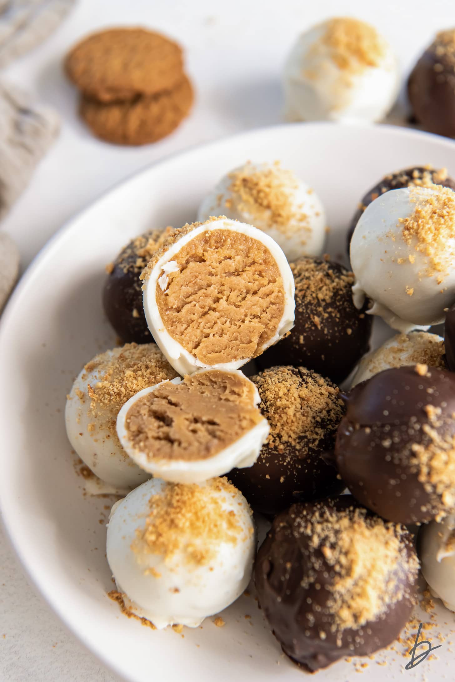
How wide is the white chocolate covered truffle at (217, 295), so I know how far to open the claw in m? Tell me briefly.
It's about 0.033 meters across.
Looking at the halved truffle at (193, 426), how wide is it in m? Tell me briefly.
Maybe 0.030 meters.
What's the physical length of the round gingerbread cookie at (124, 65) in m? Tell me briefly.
I'd put the round gingerbread cookie at (124, 65) at 0.038 meters.
